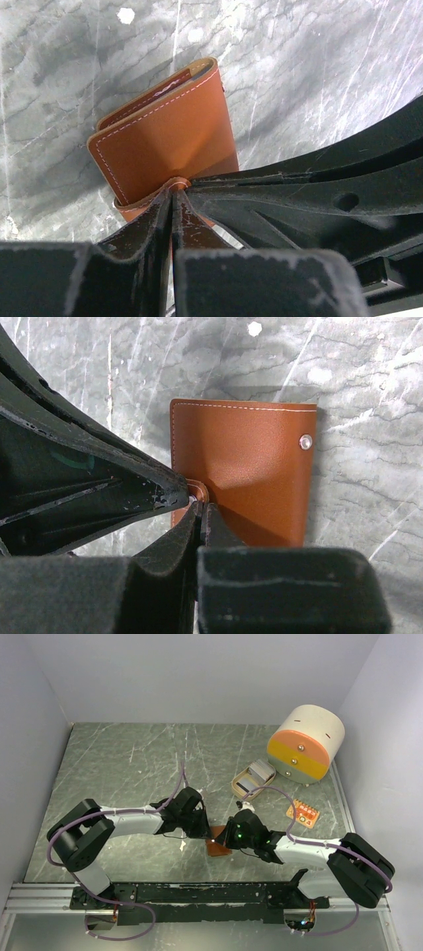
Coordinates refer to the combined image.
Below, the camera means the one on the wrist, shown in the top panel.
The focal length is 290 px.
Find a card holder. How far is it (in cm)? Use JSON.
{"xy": [169, 134], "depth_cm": 13.8}
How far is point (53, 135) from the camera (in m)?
0.124
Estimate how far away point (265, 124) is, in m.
0.220
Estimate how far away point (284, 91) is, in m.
0.217
